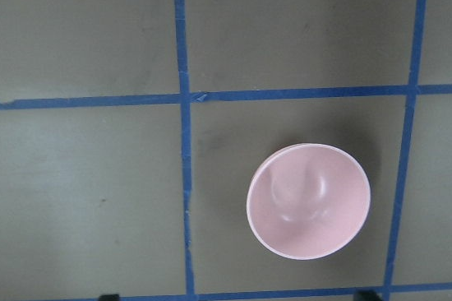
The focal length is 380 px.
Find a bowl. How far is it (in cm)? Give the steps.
Location: (309, 192)
Opposite edges: (308, 143), (308, 259)
Size in the image = 259 - 143 = 116 px
True size ≈ 11.8 cm
Distance from the camera = focal length · true size / size in the image = 380 · 11.8 / 116 = 38.7 cm
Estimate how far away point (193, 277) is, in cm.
44.9
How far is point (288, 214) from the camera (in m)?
0.425
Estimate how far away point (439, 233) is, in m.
0.442
